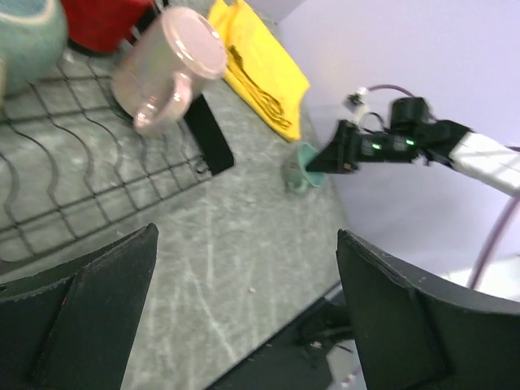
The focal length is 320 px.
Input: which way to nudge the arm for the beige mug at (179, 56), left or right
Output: Left for the beige mug at (179, 56).
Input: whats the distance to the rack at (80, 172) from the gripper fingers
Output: About 0.265 meters from the rack at (80, 172).
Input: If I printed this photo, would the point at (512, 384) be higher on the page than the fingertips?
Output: No.
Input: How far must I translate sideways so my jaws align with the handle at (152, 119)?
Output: Something like 0.113 meters left.
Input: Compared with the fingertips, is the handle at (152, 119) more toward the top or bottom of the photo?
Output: The handle at (152, 119) is nearer the top of the photo than the fingertips.
